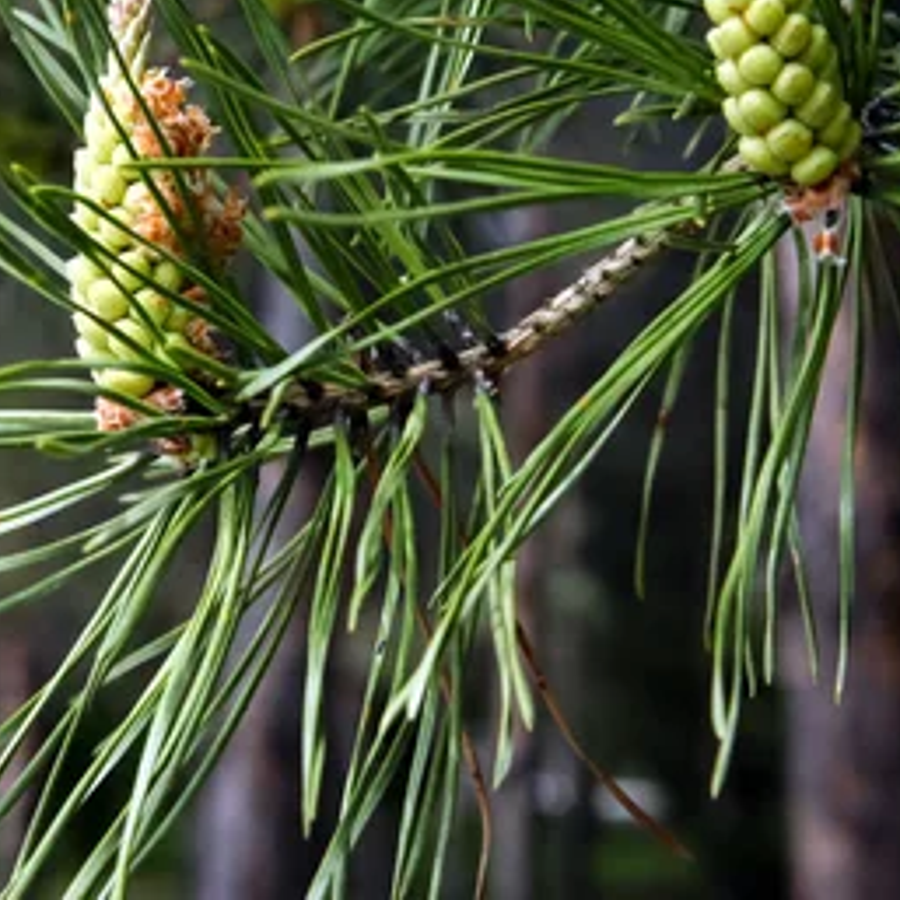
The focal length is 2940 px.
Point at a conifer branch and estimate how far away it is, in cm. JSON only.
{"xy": [474, 355], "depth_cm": 28.3}
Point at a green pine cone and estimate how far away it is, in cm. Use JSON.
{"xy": [768, 33], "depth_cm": 25.6}
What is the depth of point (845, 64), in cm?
26.3
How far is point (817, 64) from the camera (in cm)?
25.9
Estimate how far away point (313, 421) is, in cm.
28.6
